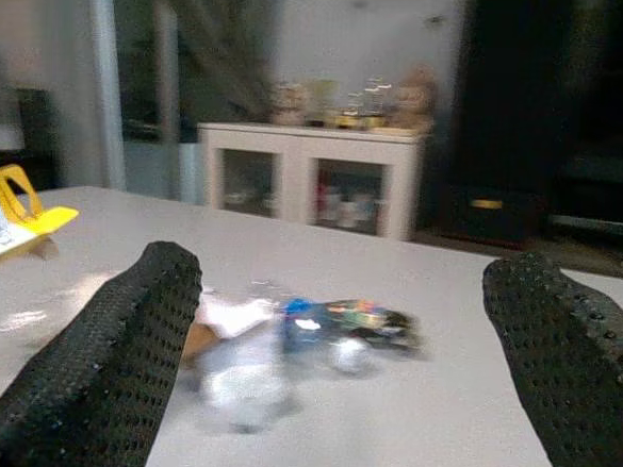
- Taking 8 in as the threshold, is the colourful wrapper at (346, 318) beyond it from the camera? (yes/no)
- Yes
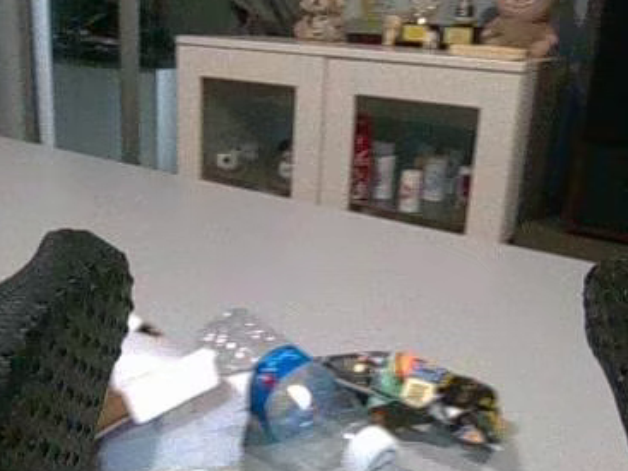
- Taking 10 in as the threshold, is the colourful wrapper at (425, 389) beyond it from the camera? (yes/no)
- Yes
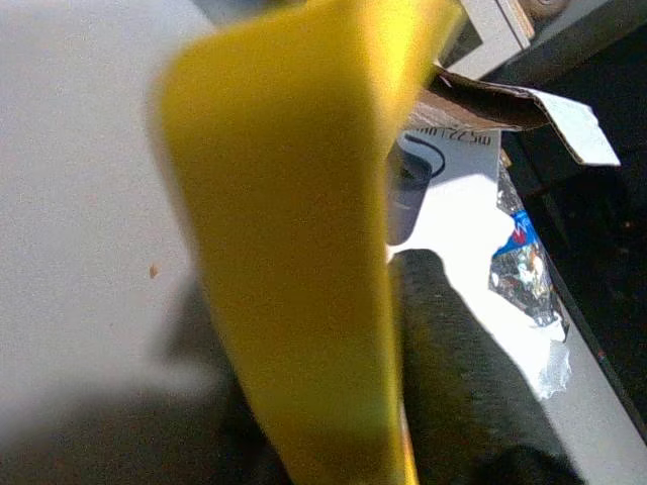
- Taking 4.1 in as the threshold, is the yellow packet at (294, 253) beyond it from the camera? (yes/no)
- No
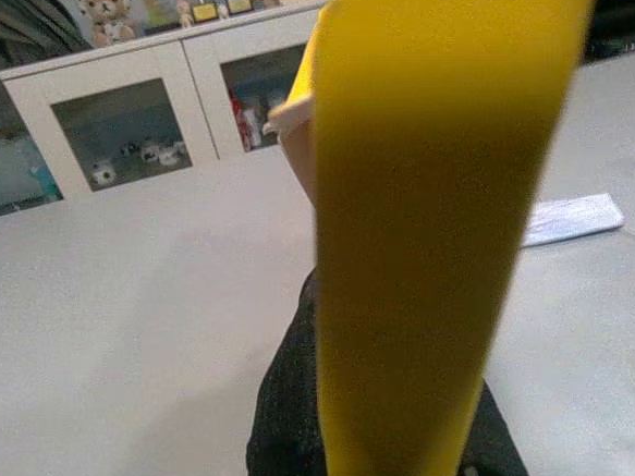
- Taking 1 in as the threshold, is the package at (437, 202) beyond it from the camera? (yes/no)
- Yes
